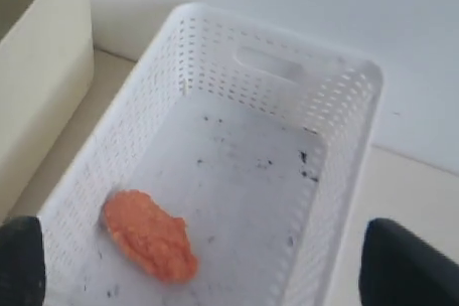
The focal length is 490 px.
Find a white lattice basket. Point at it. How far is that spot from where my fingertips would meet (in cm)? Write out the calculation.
Where the fingertips would meet: at (207, 254), depth ≈ 12.0 cm
White lattice basket: at (240, 120), depth ≈ 38.7 cm
Ahead = object depth - fingertip depth = 38.7 - 12.0 = 26.7 cm
Right of the fingertips ≈ 2.9 cm
Down from the fingertips ≈ -3.0 cm
Straight-line distance = √(ahead² + right² + down²) = √(26.7² + 2.9² + (-3.0)²) = 27.0 cm
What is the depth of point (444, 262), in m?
0.095
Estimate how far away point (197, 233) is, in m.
0.335
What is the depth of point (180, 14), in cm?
33.6
